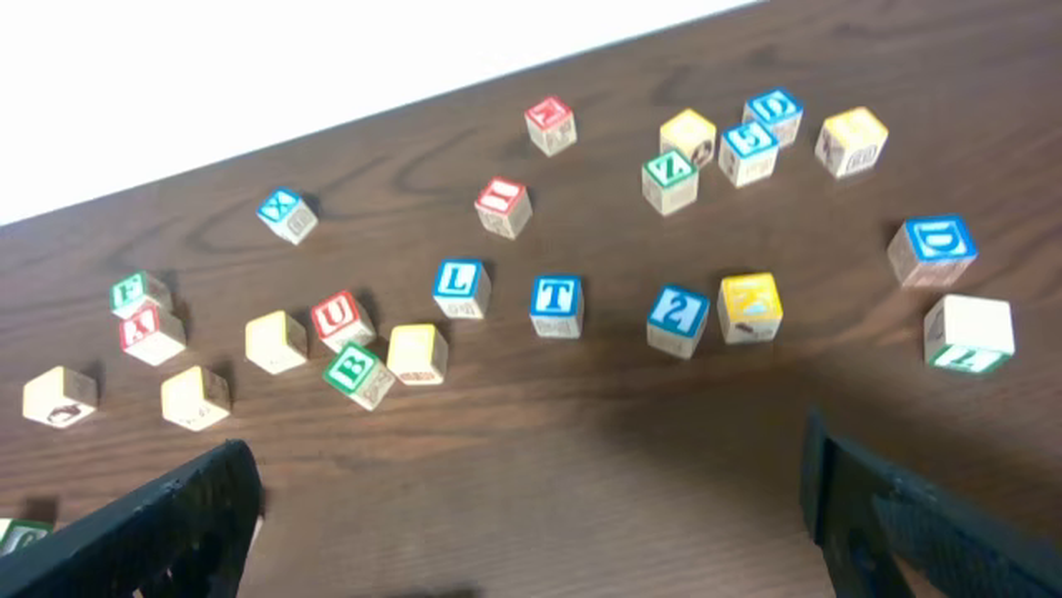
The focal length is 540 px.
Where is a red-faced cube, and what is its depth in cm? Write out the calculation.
Position in the image: (551, 117)
Edge pixels: (541, 104), (563, 149)
Size in the image = √((563 − 541)² + (149 − 104)²) = 50 px
Real size ≈ 4.0 cm
Distance = focal length × real size / size in the image = 540 × 4.0 / 50 = 43.2 cm
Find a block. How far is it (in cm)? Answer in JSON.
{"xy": [968, 329], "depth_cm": 28.3}
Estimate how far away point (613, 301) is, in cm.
37.1
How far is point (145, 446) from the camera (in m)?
0.391
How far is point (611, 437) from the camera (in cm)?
32.4
